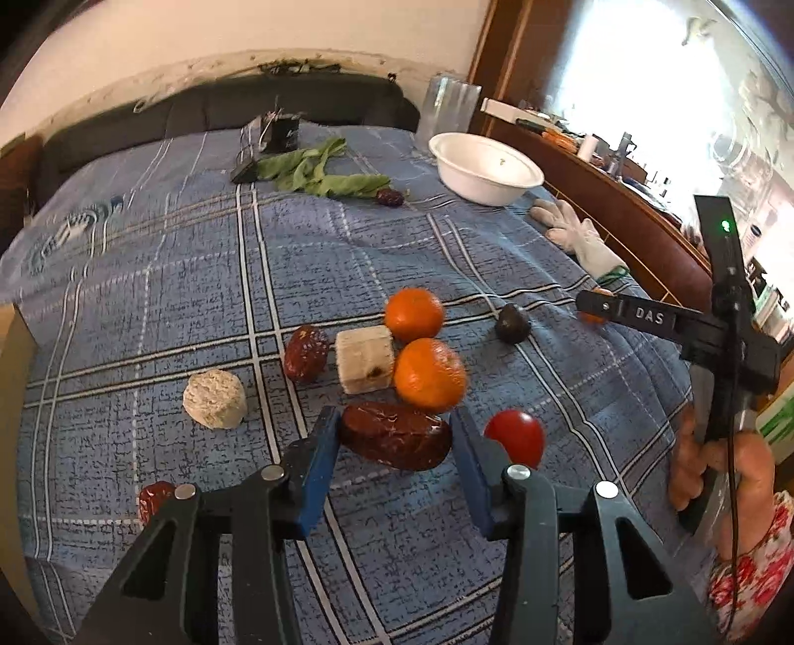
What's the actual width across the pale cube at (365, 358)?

approximately 2.5 cm

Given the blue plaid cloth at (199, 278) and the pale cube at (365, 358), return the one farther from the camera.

the blue plaid cloth

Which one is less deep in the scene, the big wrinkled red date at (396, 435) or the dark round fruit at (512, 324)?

the big wrinkled red date

